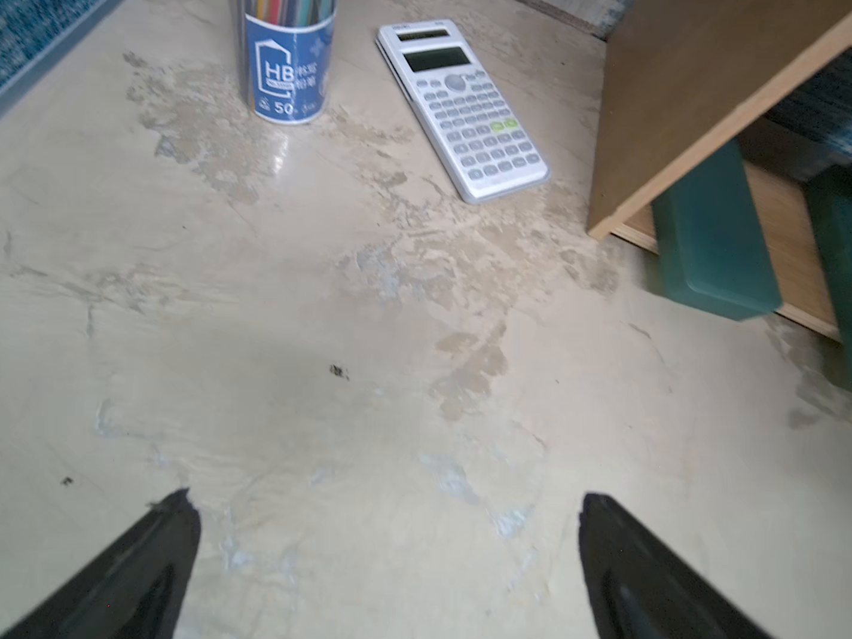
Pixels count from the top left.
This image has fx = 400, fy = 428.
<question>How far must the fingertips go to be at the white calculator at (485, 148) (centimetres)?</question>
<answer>Approximately 26.3 centimetres</answer>
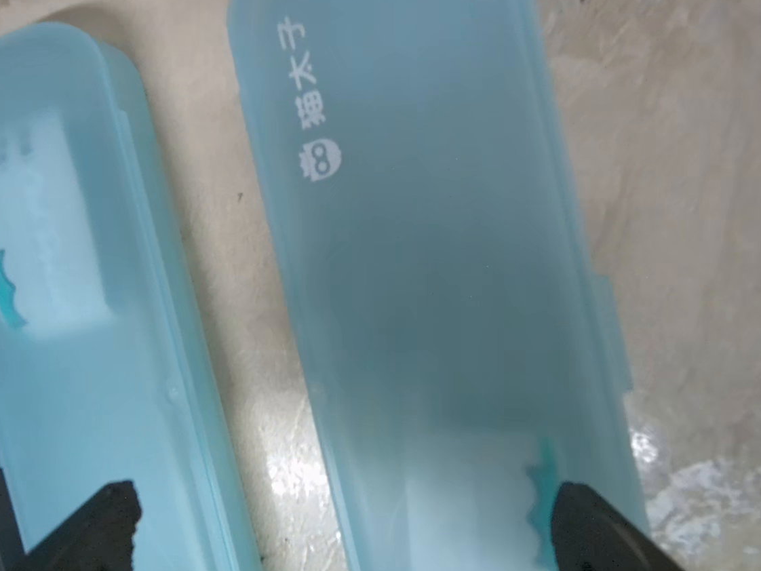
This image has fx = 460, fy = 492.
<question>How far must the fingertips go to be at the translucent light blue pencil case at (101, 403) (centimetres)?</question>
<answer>Approximately 8.9 centimetres</answer>
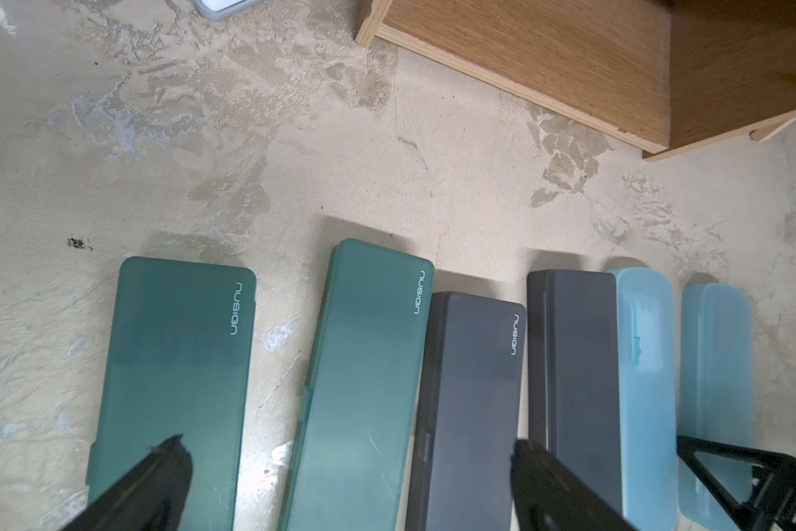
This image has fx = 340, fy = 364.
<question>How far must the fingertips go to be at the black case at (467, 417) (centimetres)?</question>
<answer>Approximately 15.5 centimetres</answer>
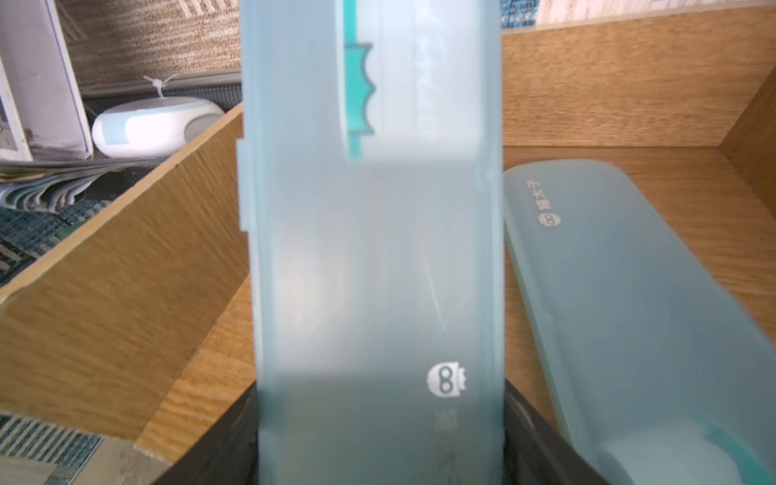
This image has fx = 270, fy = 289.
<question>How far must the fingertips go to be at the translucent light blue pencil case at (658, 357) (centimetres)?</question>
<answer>Approximately 10.0 centimetres</answer>
